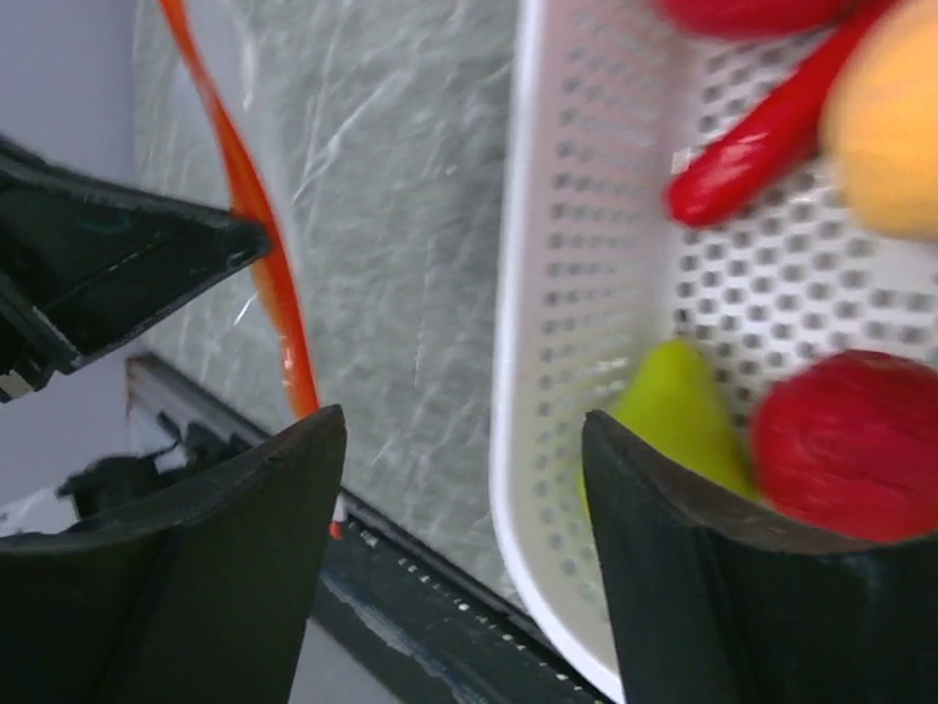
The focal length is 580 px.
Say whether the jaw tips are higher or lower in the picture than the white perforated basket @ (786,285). In the picture, the jaw tips appear lower than the white perforated basket @ (786,285).
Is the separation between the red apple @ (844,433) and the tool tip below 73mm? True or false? false
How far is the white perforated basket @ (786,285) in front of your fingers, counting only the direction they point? In the gripper's forward direction, the gap from the tips to the white perforated basket @ (786,285) measures 88mm.
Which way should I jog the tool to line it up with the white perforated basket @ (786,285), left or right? For alignment with the white perforated basket @ (786,285), the direction of travel is right.
